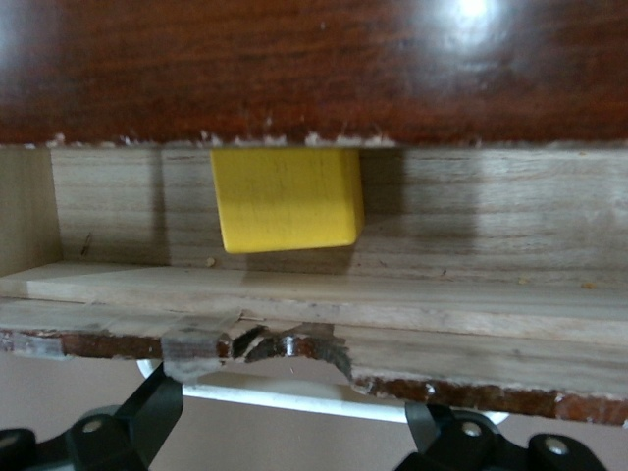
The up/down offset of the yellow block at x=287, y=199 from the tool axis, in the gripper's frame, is 79mm up.
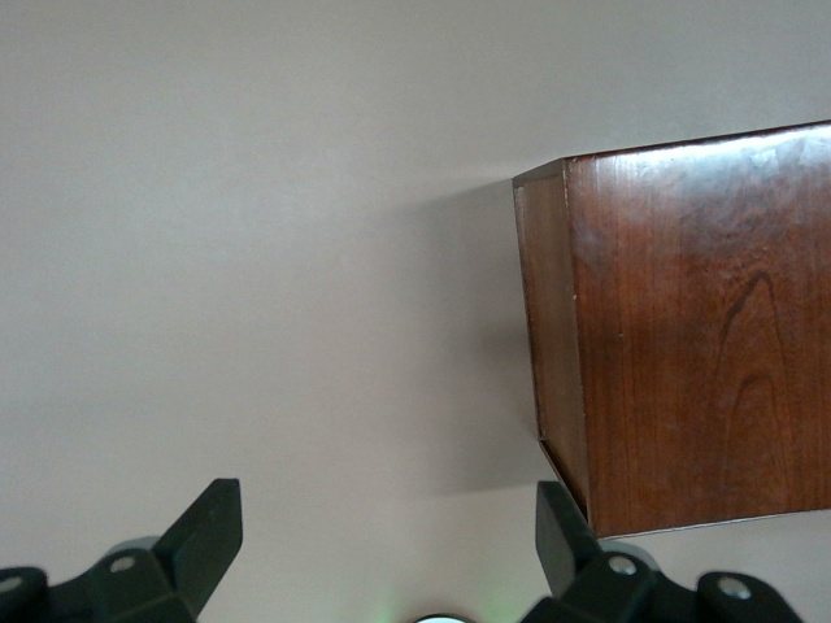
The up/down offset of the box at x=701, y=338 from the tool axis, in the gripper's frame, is 21mm up.
